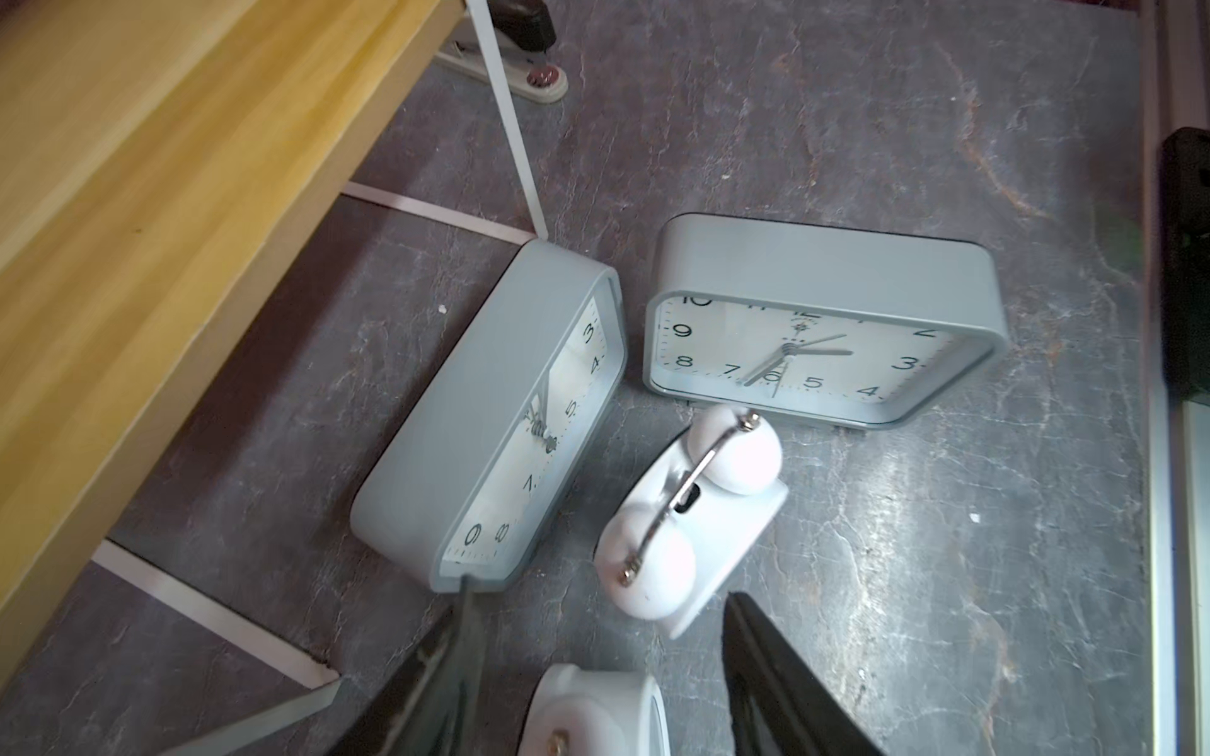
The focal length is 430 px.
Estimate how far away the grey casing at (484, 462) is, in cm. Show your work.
Real size: about 13.9 cm
Edge pixels: (411, 574), (612, 269)
Size in pixels = sqrt((612 - 411)^2 + (574 - 269)^2) = 365 px
Distance = focal length * real size / size in pixels = 430 * 13.9 / 365 = 16.4 cm
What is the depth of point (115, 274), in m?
0.13
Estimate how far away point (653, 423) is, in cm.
26.6
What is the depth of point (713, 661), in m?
0.22
